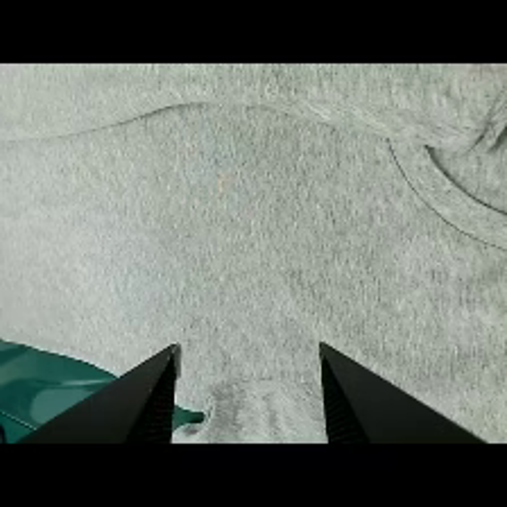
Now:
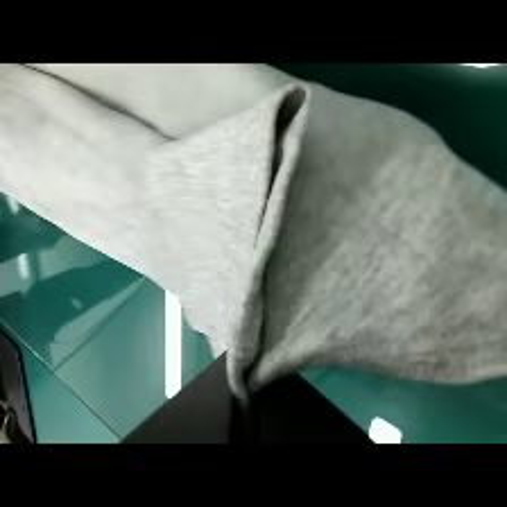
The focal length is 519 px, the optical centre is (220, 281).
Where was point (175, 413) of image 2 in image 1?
on the gripper
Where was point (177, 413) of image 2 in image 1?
on the gripper
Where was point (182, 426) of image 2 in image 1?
on the gripper
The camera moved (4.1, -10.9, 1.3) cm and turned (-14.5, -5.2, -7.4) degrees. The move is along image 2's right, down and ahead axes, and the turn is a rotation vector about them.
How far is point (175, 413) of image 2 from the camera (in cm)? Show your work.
In image 1: it moves with the camera, so can't triangulate
Depth ≈ 11.5 cm
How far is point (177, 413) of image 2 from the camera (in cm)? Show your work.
In image 1: it moves with the camera, so can't triangulate
Depth ≈ 11.5 cm
